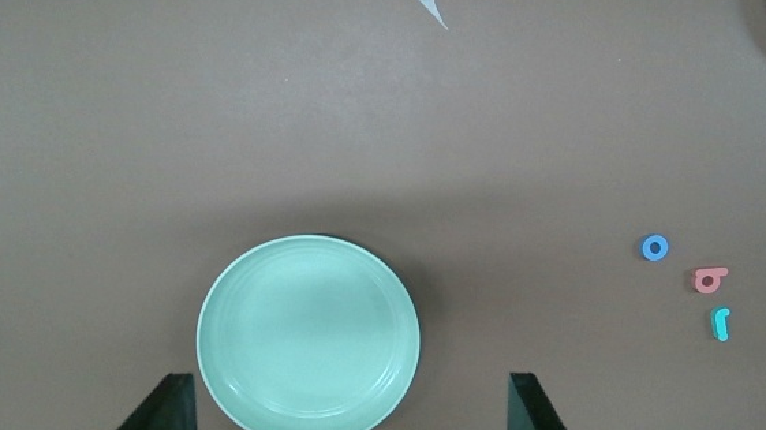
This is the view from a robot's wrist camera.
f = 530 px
Report the distance the pale mint-green plate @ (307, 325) lies ahead of the fingertips along the gripper's heading. Answer in inches.
12.6
Which way is the pale mint-green plate, left or right of the gripper jaws?
left
